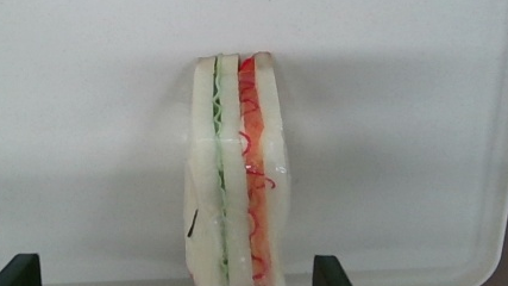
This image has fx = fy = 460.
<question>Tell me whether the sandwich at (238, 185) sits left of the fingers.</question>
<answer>No.</answer>
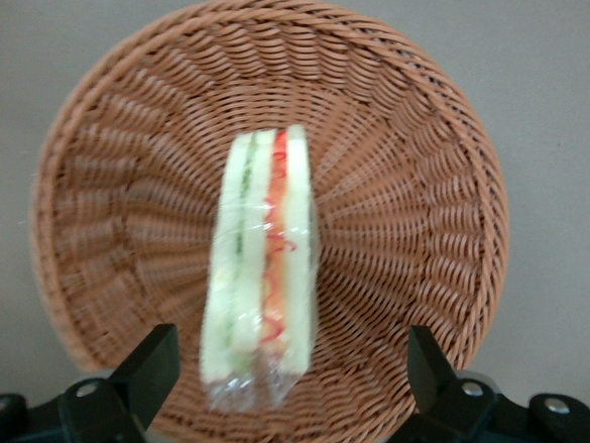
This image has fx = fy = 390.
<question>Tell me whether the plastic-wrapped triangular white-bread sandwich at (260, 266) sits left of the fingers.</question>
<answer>Yes.</answer>
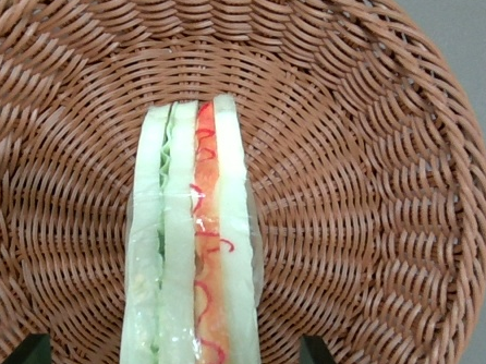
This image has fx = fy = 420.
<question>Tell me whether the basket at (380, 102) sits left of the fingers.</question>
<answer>No.</answer>
